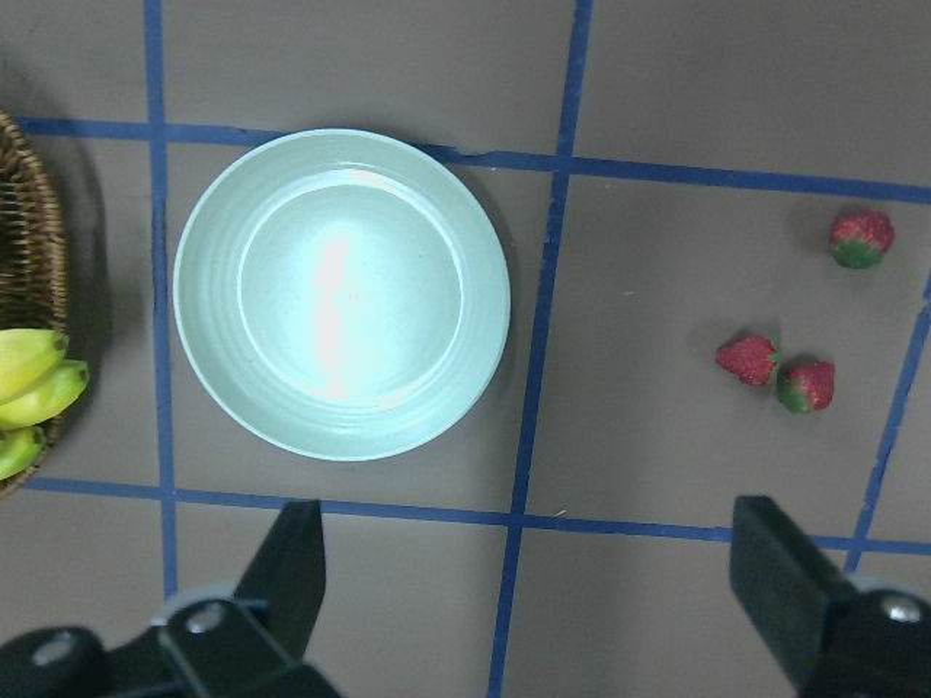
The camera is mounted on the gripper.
how far the plate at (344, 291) from gripper fingers 282 mm
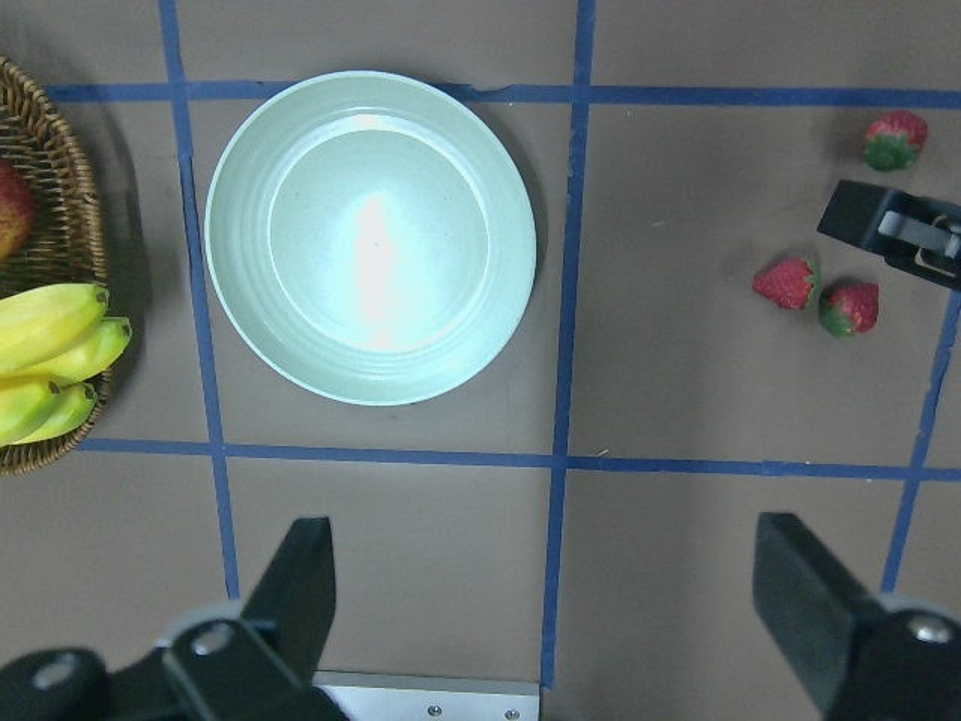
how far the plate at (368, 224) from gripper fingers 307 mm
